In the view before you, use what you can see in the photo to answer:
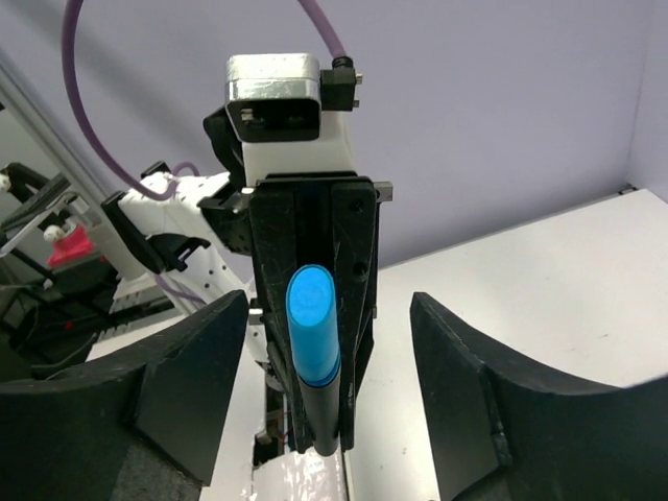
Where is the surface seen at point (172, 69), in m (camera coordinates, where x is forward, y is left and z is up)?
(0.643, 0.270, 0.282)

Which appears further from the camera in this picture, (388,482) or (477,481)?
(388,482)

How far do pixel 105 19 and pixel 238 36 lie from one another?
0.619ft

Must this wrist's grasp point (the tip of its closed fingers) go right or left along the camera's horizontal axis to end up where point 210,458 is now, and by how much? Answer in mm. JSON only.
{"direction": "left", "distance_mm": 29}

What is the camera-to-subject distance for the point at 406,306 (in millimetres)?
804

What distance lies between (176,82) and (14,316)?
2640 millimetres

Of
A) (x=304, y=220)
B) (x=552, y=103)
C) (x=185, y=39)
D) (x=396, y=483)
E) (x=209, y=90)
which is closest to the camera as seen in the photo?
(x=304, y=220)

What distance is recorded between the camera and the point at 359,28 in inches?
25.25

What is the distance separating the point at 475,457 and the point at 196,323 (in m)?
0.075

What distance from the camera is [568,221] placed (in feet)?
2.748

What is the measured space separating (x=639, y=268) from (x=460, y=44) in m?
0.493

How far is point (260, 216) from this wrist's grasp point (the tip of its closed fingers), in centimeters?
7.3

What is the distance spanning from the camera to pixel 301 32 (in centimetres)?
63.2

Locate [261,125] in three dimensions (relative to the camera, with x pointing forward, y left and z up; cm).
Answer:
(19.6, 3.9, 5.8)

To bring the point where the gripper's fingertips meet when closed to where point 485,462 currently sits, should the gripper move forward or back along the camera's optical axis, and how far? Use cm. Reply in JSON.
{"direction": "back", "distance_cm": 7.9}

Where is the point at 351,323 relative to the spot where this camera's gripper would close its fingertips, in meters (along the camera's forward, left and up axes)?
(0.053, -0.010, -0.018)

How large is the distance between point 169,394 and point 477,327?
70.0cm

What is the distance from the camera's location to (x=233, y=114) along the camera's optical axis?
18.7cm

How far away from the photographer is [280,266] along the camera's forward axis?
0.205 metres

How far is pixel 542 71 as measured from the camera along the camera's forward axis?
723 mm

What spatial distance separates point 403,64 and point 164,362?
2.296ft

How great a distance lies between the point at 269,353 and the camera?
245 millimetres

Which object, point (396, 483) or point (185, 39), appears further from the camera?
point (185, 39)

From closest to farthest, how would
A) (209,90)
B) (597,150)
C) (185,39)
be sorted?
(185,39), (209,90), (597,150)

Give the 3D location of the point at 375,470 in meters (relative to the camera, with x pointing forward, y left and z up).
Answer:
(0.594, -0.047, -0.325)

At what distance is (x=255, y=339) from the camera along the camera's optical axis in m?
0.591

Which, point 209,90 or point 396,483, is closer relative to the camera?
point 396,483
